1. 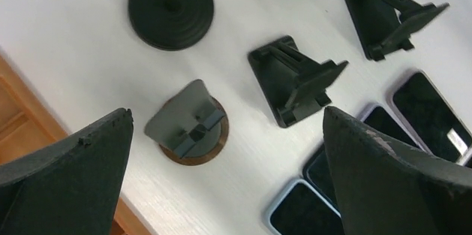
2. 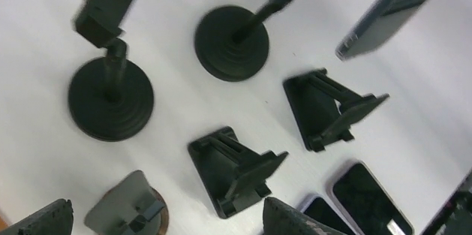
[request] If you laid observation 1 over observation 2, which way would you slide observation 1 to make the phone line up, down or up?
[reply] Down
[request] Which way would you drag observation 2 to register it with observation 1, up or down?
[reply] Up
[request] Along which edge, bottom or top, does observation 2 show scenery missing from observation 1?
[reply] Top
